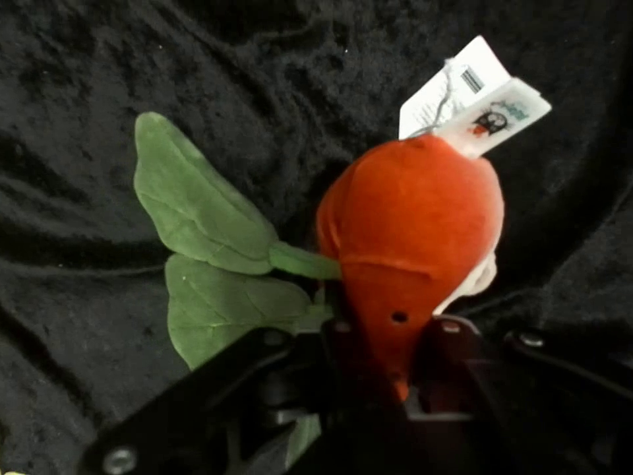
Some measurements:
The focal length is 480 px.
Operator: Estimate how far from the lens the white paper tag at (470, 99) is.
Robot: Estimated at 203 mm.
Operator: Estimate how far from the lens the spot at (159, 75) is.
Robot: Estimated at 206 mm.
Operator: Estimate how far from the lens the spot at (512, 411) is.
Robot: Estimated at 91 mm.
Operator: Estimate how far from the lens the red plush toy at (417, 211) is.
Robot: Estimated at 150 mm.
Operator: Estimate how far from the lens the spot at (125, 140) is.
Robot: Estimated at 216 mm.
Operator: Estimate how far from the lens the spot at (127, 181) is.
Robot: Estimated at 222 mm.
